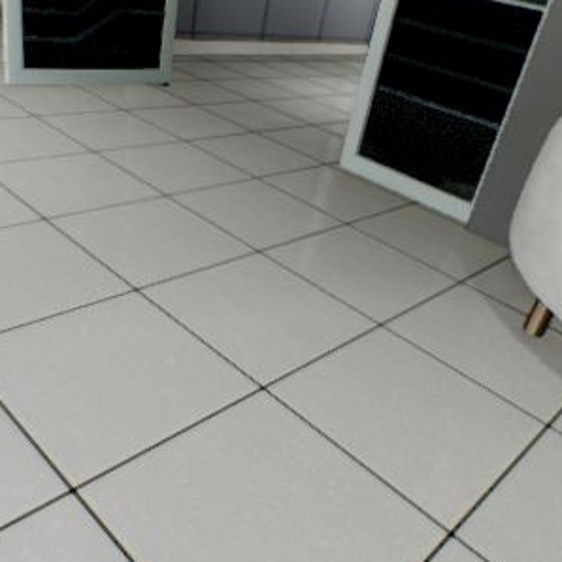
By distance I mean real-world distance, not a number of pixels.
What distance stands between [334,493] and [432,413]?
390 millimetres

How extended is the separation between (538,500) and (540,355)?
61cm

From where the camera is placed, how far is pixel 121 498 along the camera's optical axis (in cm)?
107

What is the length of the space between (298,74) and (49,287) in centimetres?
383

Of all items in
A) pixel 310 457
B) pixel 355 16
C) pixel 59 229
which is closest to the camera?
pixel 310 457

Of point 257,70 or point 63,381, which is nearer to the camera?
point 63,381

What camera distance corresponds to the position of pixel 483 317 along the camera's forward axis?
1.93m

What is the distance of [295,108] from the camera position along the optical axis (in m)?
3.90

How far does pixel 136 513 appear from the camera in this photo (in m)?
1.05

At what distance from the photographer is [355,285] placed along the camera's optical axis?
76.8 inches

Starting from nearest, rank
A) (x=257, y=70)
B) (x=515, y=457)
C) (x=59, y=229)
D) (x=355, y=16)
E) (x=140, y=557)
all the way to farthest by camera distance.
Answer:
(x=140, y=557), (x=515, y=457), (x=59, y=229), (x=257, y=70), (x=355, y=16)

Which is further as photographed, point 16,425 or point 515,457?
point 515,457

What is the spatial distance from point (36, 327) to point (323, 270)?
36.7 inches

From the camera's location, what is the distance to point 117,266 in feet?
5.78

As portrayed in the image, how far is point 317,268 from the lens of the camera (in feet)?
6.57

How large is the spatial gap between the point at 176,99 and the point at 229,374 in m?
2.54

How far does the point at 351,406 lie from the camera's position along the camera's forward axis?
142 centimetres

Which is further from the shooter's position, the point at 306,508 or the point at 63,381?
the point at 63,381

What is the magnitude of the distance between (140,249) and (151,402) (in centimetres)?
70

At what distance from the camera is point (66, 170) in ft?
7.59

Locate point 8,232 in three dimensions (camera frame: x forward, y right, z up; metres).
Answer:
(1.81, -0.84, 0.15)

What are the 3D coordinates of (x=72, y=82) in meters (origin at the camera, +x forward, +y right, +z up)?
(3.36, -1.19, 1.13)

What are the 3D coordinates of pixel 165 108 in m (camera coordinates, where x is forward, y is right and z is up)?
(3.34, -0.65, 0.96)
